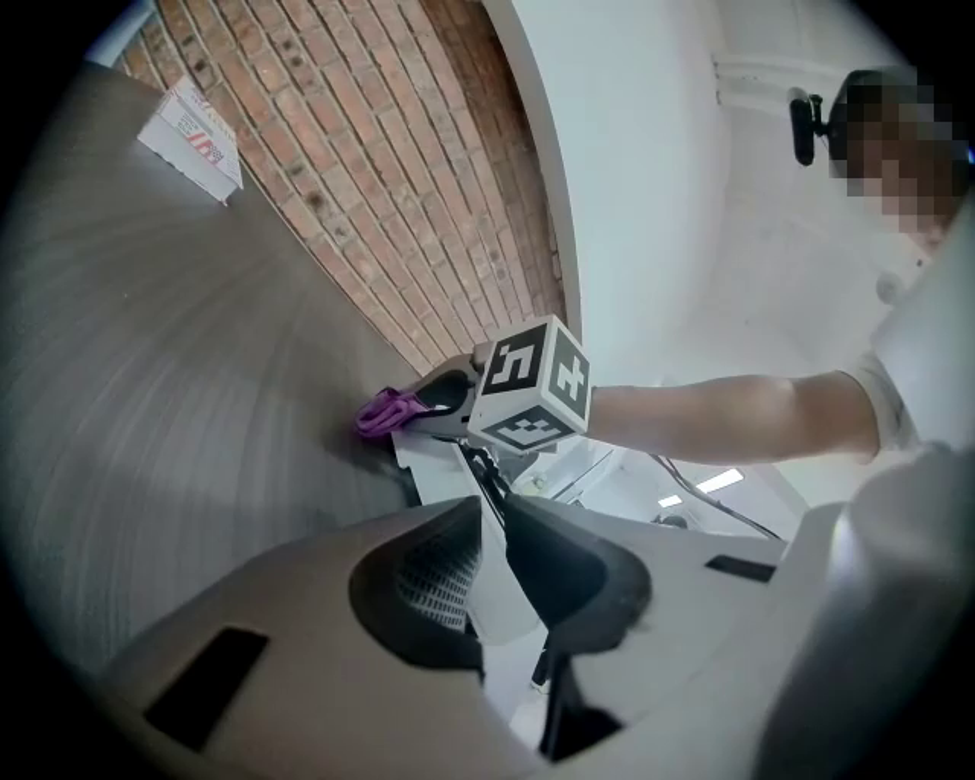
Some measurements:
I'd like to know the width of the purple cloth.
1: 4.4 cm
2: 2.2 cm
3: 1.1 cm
1
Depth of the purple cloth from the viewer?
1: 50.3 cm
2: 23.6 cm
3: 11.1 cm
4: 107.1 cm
2
